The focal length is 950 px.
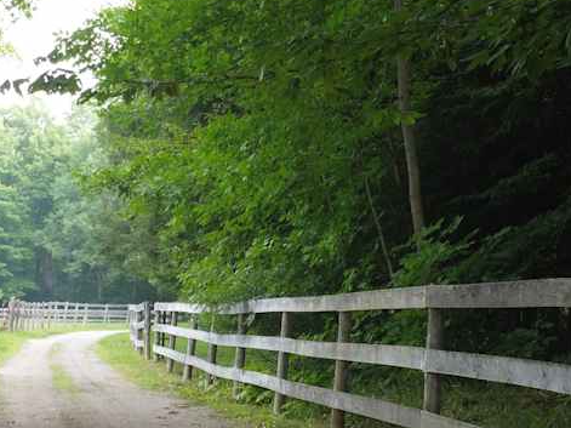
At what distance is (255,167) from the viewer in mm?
10252

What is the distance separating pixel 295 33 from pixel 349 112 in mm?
2145

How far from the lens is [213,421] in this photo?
398 inches

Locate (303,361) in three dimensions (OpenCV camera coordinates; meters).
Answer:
(0.20, 1.66, 10.61)

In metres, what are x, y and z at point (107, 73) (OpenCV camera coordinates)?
(-1.64, -1.28, 8.80)

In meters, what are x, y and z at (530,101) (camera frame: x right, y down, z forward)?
(2.45, -1.12, 9.92)

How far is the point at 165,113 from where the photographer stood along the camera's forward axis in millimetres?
14491

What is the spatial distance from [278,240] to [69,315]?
38516mm

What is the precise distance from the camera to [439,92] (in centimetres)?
1022

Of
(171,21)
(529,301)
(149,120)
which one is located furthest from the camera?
(149,120)

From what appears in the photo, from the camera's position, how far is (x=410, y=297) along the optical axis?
24.0ft

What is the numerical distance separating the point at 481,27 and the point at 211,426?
17.8 feet

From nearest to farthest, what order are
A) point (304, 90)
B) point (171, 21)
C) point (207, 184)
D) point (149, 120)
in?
1. point (304, 90)
2. point (171, 21)
3. point (207, 184)
4. point (149, 120)

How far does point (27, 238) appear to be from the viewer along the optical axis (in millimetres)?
67733

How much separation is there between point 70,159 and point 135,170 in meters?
56.8

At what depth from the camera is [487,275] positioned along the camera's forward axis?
8843 millimetres

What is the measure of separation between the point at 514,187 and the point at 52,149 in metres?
64.1

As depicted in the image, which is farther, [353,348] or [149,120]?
[149,120]

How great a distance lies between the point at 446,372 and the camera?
6.62 metres

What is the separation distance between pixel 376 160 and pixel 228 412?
330 cm

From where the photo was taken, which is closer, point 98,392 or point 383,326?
point 383,326

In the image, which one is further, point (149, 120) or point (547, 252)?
point (149, 120)

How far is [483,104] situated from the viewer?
1009 centimetres
